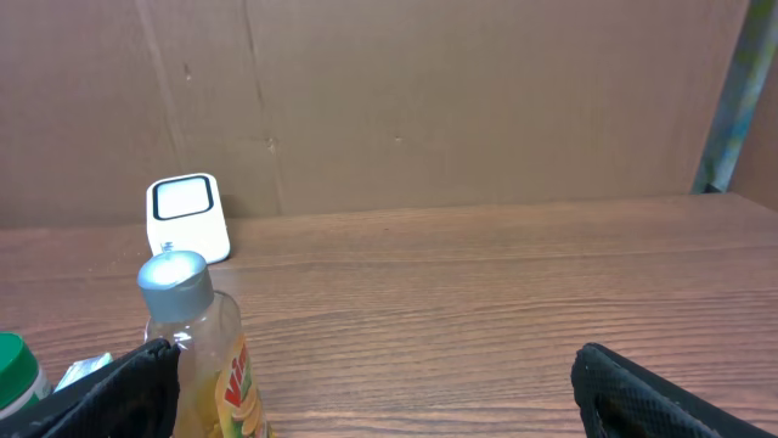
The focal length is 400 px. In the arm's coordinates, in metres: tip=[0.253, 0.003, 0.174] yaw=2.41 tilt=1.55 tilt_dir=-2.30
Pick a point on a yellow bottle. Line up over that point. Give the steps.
Yellow bottle: pixel (199, 353)
Going straight down, the gripper lands: below the picture
Error right in the picture ≈ -0.093 m
Error up in the picture ≈ 0.070 m
Picture right, in the arm's axes = (cos(yaw), sin(yaw)) = (cos(2.41), sin(2.41)) = (-0.744, 0.668)
Picture up, in the arm's axes = (-sin(yaw), cos(yaw)) = (-0.668, -0.744)
Move = error right * picture right + error up * picture up = -0.093 * (-0.744, 0.668) + 0.070 * (-0.668, -0.744) = (0.022, -0.114) m
New position = tip + move = (0.253, 0.003) + (0.022, -0.114) = (0.275, -0.111) m
Length of the move = sqrt(0.022^2 + (-0.114)^2) = 0.116 m
Already lined up (within 0.02 m)? 0.116 >= 0.02, so no
